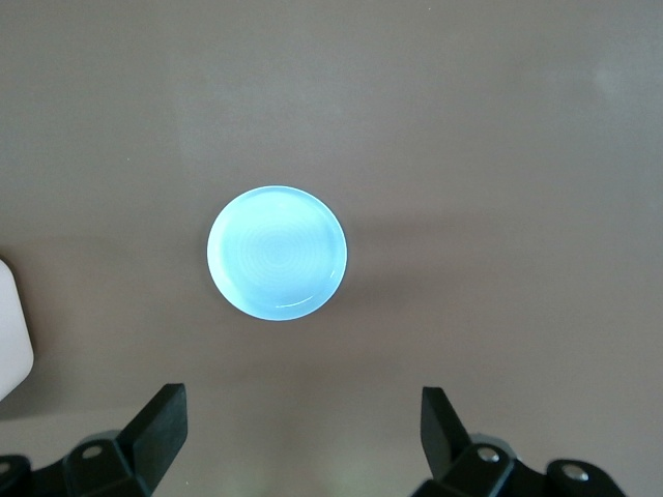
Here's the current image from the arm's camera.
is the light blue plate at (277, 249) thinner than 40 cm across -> yes
